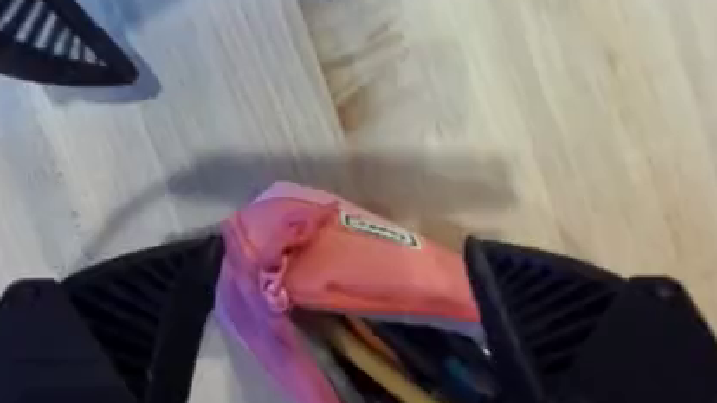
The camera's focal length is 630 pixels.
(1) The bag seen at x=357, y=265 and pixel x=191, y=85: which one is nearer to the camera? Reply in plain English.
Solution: The bag seen at x=357, y=265 is closer.
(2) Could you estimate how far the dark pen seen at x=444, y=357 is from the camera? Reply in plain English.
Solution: Maybe 28.8 centimeters.
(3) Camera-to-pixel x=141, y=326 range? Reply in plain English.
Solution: Roughly 14.2 centimeters.
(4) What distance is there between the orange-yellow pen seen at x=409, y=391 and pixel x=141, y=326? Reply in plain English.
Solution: Approximately 16.7 centimeters.
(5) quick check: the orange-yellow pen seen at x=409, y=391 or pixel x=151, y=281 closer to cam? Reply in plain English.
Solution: Looks like pixel x=151, y=281.
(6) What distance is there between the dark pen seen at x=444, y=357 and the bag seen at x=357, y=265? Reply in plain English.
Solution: That's roughly 7.3 centimeters.
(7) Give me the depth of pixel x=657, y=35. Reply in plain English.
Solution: It's about 33.8 centimeters away.
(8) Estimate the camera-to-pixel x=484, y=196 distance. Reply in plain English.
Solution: The depth is 33.0 centimeters.
